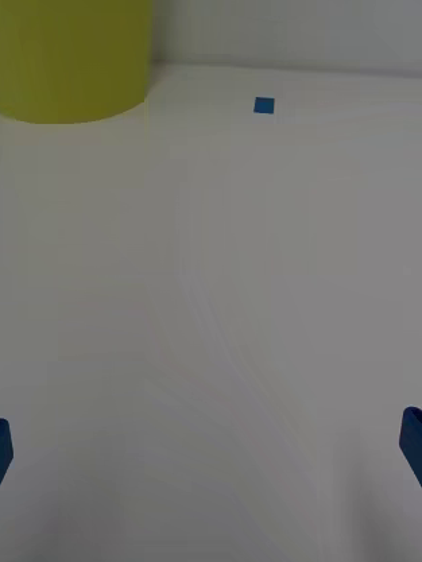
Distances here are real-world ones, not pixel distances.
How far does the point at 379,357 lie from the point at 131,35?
344 mm

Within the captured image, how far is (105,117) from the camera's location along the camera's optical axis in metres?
0.48

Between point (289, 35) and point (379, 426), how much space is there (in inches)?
18.39

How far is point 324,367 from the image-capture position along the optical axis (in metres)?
0.26

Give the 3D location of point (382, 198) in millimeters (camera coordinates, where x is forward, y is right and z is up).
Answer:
(387, 124, 60)

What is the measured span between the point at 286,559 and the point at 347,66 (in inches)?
21.10

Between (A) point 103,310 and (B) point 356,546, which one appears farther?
(A) point 103,310

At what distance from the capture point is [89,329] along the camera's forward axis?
10.87 inches

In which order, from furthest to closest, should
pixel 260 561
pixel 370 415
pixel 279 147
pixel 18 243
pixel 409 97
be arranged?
1. pixel 409 97
2. pixel 279 147
3. pixel 18 243
4. pixel 370 415
5. pixel 260 561

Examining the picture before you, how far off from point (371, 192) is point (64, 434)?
0.28 metres

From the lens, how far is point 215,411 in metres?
0.24

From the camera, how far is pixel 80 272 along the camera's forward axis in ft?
1.02

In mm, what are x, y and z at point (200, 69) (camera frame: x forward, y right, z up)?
(581, -12, 233)

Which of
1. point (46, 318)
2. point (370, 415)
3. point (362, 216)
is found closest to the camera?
point (370, 415)

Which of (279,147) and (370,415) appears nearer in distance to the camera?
(370,415)

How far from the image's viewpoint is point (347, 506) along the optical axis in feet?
0.69

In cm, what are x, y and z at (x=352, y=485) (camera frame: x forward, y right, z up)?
(21.6, 5.8, -8.3)

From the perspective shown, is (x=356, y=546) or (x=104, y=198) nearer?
(x=356, y=546)

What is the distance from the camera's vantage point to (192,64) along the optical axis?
59.2cm

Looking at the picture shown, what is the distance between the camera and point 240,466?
8.68 inches

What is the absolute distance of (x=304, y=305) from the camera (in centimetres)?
29.7

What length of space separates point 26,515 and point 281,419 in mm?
112

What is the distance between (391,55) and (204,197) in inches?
13.34
